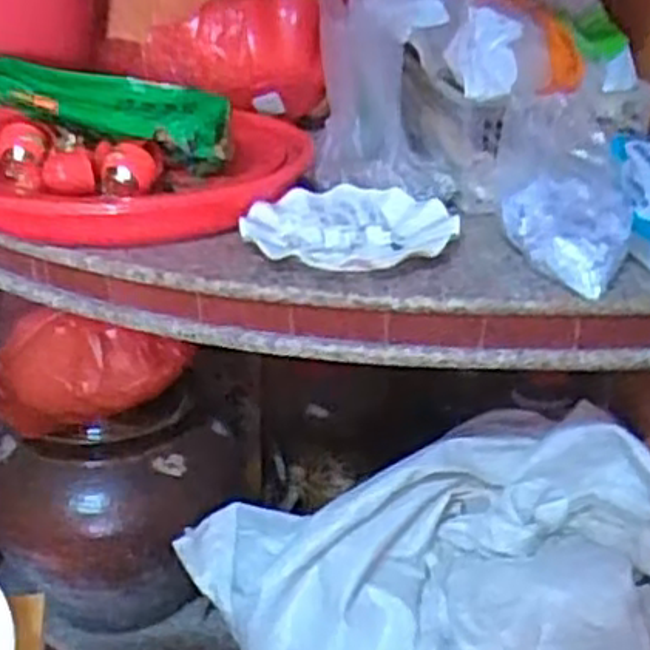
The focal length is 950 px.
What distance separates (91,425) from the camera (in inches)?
40.06

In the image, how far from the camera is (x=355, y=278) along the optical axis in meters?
0.78

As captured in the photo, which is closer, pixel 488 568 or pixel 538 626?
pixel 538 626

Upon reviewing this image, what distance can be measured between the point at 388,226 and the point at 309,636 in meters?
0.41

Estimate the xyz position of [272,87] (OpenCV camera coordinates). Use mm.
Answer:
(-60, -270, 1096)

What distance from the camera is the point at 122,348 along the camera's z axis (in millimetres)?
988

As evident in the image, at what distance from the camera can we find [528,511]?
3.252 ft

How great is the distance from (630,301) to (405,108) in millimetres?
297

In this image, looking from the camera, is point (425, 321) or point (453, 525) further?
point (453, 525)

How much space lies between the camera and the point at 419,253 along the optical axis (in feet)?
2.56

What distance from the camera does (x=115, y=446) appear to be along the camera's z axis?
3.393 feet

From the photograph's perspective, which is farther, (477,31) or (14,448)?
(14,448)

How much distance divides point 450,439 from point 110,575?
0.41 metres

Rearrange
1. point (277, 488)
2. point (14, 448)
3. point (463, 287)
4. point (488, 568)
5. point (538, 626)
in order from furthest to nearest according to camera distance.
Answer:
point (277, 488), point (14, 448), point (488, 568), point (538, 626), point (463, 287)

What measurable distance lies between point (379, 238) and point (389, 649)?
0.41 metres

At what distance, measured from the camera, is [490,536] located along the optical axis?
3.223ft

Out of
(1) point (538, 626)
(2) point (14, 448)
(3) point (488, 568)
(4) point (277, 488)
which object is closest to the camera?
(1) point (538, 626)

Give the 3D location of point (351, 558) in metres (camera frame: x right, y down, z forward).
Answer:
(0.027, 0.238, 0.959)

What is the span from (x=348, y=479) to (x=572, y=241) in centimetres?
71.0

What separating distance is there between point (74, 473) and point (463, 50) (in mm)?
596

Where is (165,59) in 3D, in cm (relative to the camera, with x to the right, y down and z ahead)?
(-17.9, -29.8, 108.6)

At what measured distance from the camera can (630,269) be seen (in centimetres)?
77.4

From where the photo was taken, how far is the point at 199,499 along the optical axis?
1.08m
